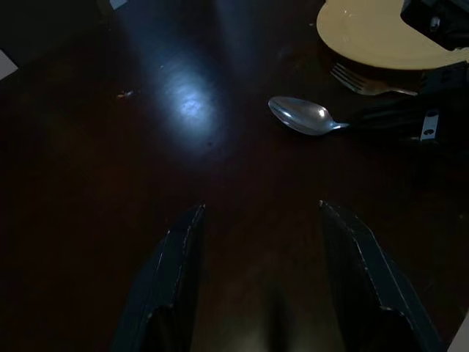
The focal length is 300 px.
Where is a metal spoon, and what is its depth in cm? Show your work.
Position in the image: (305, 116)
Opposite edges: (269, 105), (339, 128)
Apparent size = √((339 − 269)² + (128 − 105)²) = 74 px
Actual size ≈ 6.6 cm
Depth = focal length × actual size / apparent size = 300 × 6.6 / 74 = 26.8 cm
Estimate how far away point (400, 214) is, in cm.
20.5
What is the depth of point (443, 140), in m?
0.199
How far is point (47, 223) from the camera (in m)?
0.280
